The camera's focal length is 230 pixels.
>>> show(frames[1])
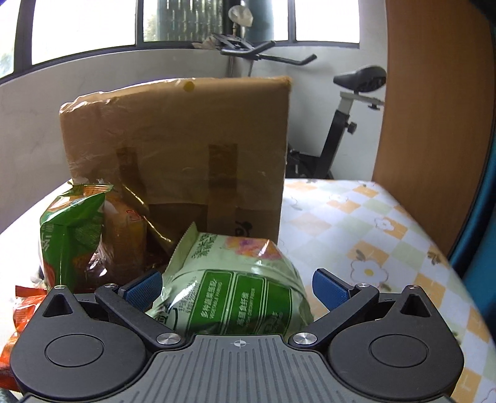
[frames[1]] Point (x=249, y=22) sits 50.6 in from the camera.
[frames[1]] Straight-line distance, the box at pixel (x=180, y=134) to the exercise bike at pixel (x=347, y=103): 36.1 in.
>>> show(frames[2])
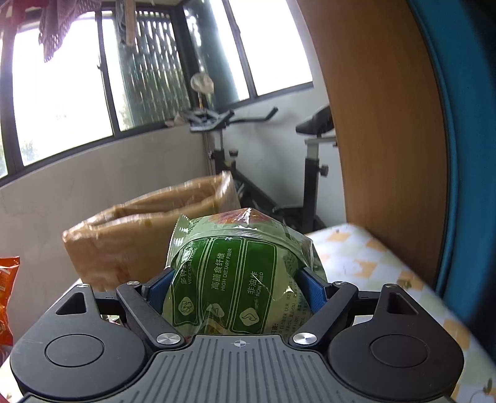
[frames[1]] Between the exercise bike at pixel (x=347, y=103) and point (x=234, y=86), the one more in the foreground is point (x=234, y=86).
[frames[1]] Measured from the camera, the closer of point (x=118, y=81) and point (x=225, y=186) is point (x=225, y=186).
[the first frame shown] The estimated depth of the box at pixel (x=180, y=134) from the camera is 8.9 in.
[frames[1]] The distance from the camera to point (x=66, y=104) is 8.9 in.
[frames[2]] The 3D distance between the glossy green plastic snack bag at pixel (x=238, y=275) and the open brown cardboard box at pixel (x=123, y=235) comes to 10.1 in.
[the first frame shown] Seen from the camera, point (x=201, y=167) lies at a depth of 9.6 in.
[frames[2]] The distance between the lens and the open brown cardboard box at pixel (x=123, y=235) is 11.9 in.
